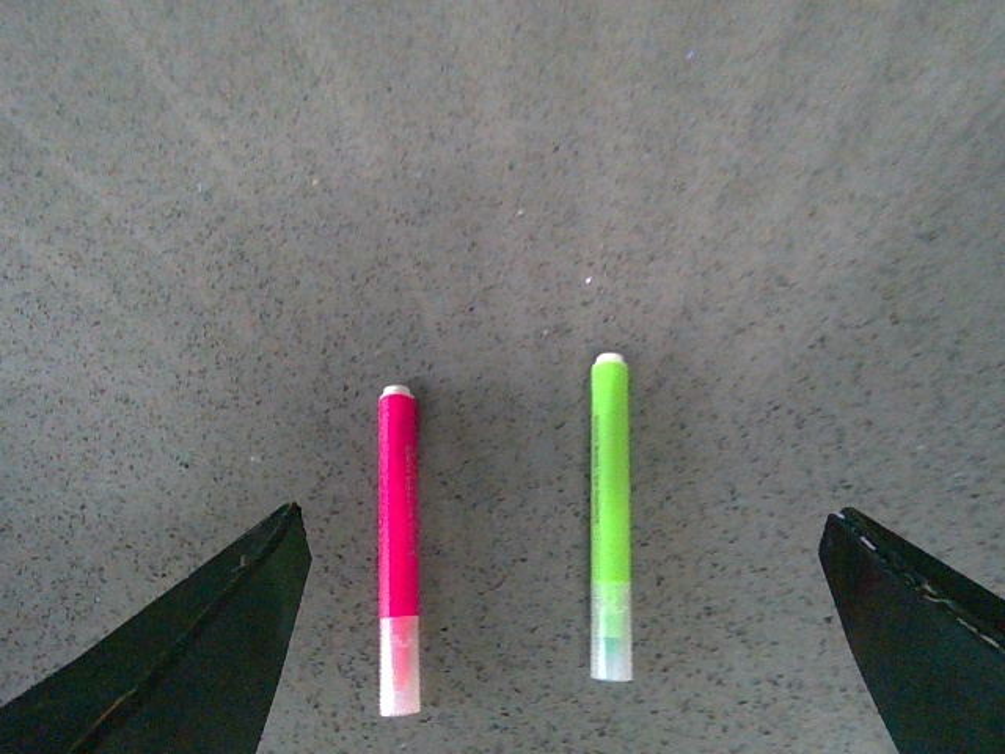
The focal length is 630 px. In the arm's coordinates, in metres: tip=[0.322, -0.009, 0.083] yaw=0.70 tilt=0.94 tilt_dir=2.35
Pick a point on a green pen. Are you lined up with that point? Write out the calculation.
Green pen: pixel (608, 376)
Spot straight below the gripper: (563, 606)
Gap right in the image ≈ 0.022 m
Gap up in the image ≈ 0.093 m
Image right, in the arm's axes = (cos(yaw), sin(yaw)) = (cos(0.70), sin(0.70)) = (0.765, 0.644)
Image up, in the arm's axes = (-sin(yaw), cos(yaw)) = (-0.644, 0.765)
Move = gap right * image right + gap up * image up = 0.022 * (0.765, 0.644) + 0.093 * (-0.644, 0.765) = (-0.043, 0.085) m
New position = tip + move = (0.322, -0.009) + (-0.043, 0.085) = (0.279, 0.076) m
Distance to move = sqrt((-0.043)^2 + 0.085^2) = 0.095 m
Lined up (within 0.02 m)? 0.095 >= 0.02, so no
